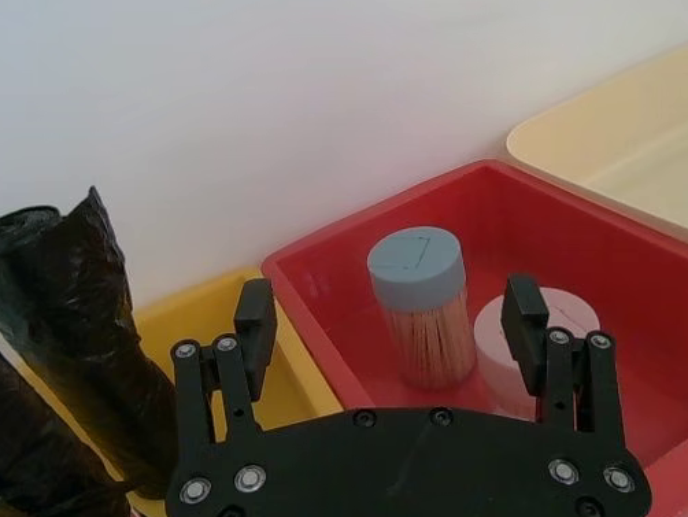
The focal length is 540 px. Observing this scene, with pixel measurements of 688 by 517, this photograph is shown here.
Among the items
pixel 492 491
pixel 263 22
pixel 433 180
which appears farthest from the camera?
pixel 433 180

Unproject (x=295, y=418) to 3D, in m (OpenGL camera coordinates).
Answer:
(-0.028, -0.093, -0.317)

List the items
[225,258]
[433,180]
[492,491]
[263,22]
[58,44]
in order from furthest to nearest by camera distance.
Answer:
[433,180]
[225,258]
[263,22]
[58,44]
[492,491]

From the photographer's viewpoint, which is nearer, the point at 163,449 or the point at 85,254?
the point at 85,254

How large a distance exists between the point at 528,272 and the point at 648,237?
0.11 m

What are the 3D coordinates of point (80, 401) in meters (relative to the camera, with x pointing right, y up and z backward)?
(-0.118, -0.064, -0.250)

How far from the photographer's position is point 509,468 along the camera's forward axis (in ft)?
0.35

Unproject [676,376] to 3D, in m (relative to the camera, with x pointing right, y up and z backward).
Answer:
(0.174, -0.062, -0.273)

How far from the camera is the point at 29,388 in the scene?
0.17 m

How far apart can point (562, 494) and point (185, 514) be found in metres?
0.07

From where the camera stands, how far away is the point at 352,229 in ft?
1.17

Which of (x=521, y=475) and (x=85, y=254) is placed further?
(x=85, y=254)

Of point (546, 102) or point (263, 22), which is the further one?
point (546, 102)

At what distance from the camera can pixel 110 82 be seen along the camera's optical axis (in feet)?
0.93

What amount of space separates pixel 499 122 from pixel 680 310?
205 mm

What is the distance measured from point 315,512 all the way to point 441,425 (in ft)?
0.10

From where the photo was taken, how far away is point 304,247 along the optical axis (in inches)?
13.73

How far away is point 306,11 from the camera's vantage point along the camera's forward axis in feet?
1.03

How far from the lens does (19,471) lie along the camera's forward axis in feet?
0.51

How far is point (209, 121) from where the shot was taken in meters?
0.31

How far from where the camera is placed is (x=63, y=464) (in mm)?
170

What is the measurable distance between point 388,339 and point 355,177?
11.3cm

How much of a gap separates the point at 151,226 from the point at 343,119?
137mm
